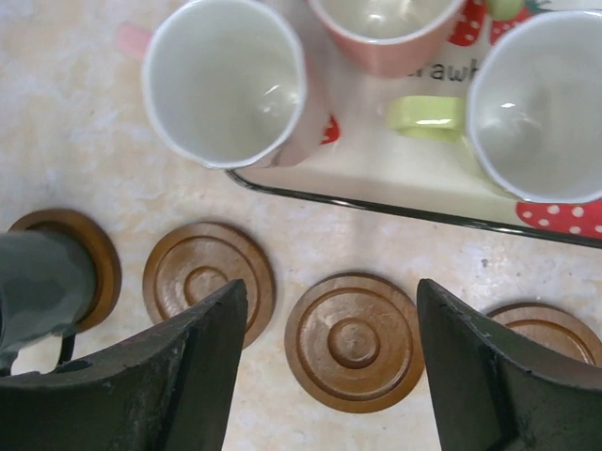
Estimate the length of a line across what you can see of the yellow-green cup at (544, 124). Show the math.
True size ~ 7.9 cm
Endpoints: (496, 44), (590, 200)
Size in pixels = sqrt((590 - 496)**2 + (200 - 44)**2) = 182 px
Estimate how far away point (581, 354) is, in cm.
28.6
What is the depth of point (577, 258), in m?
0.29
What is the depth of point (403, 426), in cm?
32.1
